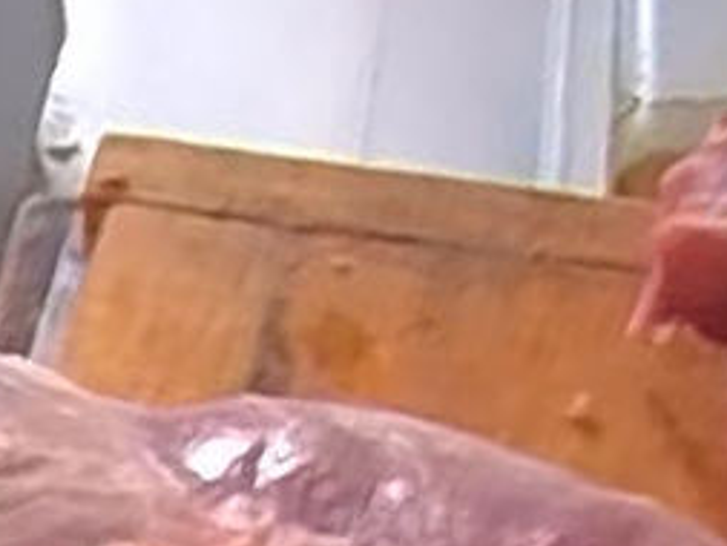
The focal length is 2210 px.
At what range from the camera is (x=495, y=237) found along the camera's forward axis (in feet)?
2.15

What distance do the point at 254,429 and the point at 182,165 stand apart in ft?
0.56

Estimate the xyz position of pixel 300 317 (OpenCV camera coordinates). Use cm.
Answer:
(-1.8, 1.3, 63.7)

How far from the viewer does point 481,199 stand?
661mm

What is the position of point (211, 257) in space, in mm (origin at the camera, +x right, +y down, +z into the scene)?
(-44, -4, 649)

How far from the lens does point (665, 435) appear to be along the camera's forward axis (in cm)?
60.8

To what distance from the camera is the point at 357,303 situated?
642 millimetres

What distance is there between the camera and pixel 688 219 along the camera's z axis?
1.925 ft

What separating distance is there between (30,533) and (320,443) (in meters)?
0.08

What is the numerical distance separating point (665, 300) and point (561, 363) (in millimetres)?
40

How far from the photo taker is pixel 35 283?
0.71 meters

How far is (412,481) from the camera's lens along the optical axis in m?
0.50

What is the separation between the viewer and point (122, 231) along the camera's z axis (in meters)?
0.66

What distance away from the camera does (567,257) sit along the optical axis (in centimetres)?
65.5

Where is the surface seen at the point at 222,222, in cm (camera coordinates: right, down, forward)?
(-4.2, -1.5, 66.6)

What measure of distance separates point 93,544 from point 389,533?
66mm

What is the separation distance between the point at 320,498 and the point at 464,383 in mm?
132
